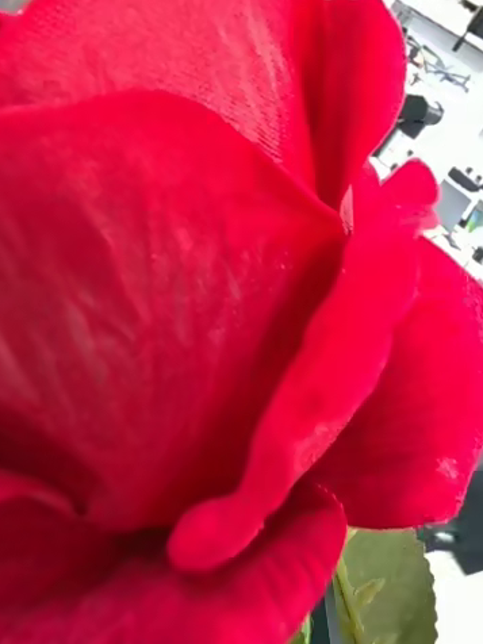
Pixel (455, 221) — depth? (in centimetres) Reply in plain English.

Along the camera's viewing axis, pixel (455, 221) is 290.8 centimetres out.

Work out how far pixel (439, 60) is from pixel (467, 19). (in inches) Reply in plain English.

The distance of pixel (439, 60) from pixel (467, 19) is about 15.0 inches.

